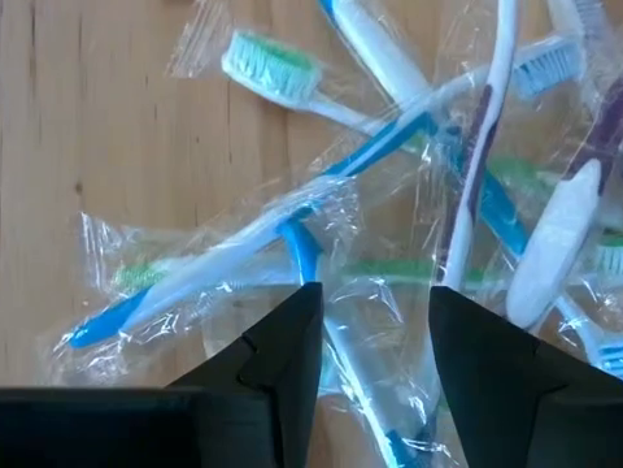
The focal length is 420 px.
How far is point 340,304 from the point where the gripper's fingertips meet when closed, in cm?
2.4

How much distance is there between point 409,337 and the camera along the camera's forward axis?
131 millimetres

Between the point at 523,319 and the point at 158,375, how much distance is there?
0.362 feet

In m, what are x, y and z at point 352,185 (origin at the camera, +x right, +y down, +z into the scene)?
(0.014, -0.016, 0.138)

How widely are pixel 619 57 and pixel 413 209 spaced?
0.106 m

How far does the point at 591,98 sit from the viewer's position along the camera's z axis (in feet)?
0.492

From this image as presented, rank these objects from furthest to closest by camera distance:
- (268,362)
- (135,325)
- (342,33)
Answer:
1. (342,33)
2. (135,325)
3. (268,362)

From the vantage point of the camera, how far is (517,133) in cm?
15.5

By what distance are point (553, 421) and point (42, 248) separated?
0.455 feet

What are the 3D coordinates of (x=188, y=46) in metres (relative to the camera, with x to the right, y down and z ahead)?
(-0.042, -0.064, 0.147)

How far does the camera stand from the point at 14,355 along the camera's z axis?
12.5cm

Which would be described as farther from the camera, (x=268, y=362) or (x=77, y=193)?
(x=77, y=193)

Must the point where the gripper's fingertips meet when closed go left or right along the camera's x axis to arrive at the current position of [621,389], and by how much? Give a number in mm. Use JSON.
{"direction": "right", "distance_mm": 26}

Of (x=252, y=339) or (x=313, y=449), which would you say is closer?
(x=252, y=339)

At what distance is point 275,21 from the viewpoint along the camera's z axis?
0.499 ft

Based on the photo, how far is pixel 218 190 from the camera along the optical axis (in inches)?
5.50

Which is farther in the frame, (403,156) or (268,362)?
(403,156)

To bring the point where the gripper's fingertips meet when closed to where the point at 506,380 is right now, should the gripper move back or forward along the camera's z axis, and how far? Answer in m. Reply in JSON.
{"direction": "back", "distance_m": 0.044}

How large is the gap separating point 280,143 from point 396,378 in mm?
85

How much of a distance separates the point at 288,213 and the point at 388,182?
3.5 cm

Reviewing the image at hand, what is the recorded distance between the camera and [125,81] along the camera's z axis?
142mm

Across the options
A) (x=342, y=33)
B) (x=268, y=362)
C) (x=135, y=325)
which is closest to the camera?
(x=268, y=362)

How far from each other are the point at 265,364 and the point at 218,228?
79 mm

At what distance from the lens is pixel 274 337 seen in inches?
2.97

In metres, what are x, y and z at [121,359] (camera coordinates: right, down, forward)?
(-0.056, 0.037, 0.128)

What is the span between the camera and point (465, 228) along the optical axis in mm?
127

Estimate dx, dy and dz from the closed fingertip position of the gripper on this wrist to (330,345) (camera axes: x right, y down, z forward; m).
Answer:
(-0.011, 0.014, 0.020)
